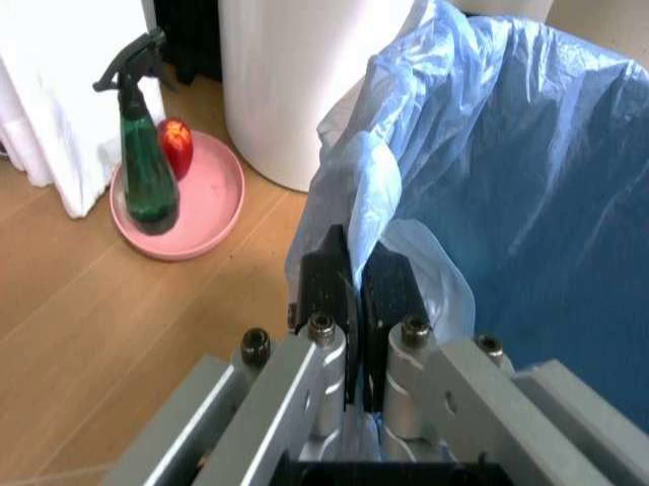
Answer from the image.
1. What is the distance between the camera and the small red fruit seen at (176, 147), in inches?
21.1 inches.
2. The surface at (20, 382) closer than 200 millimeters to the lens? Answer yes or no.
No.
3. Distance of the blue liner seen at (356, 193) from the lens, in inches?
4.3 inches.
